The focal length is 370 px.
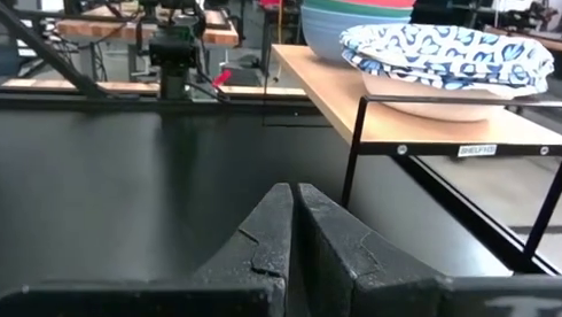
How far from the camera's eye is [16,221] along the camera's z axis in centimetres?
38.0

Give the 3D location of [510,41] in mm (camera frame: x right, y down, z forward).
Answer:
(227, -115, 373)

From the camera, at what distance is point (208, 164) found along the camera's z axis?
53.4cm

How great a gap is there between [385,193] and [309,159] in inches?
5.12

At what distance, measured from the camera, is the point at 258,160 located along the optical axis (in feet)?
1.839

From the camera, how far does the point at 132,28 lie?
5.113 ft

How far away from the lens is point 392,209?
0.472 meters

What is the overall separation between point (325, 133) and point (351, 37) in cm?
33.7

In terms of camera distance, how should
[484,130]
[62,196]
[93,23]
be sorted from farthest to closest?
[93,23] > [62,196] > [484,130]

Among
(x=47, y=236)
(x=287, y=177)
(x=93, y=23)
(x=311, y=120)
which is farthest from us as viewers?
(x=93, y=23)

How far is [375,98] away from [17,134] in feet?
1.854

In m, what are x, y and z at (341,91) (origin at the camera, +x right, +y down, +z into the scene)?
(0.064, -0.072, 0.403)

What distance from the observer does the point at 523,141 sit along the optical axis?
0.304 m

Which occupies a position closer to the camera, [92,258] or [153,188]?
[92,258]

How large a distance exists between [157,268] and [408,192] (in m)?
0.339

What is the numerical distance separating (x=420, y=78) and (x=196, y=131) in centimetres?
42.7

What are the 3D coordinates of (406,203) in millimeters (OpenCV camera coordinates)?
(160, 57, 487)

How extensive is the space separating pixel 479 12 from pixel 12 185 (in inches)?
178.85

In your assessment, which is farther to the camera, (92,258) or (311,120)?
(311,120)

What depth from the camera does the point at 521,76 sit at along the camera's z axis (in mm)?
290

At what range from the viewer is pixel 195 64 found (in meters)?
0.687

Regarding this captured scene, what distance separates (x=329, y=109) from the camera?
0.343 meters

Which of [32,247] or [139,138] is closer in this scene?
[32,247]
